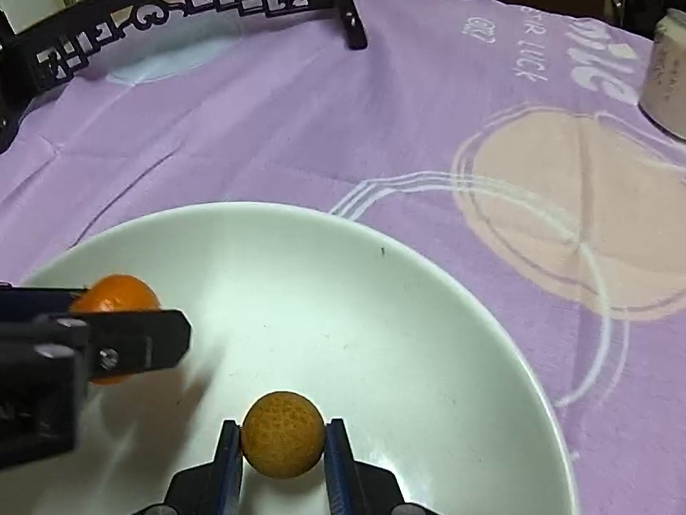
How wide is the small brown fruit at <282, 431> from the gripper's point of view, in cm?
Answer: 2.2 centimetres
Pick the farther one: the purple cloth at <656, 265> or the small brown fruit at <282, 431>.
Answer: the purple cloth
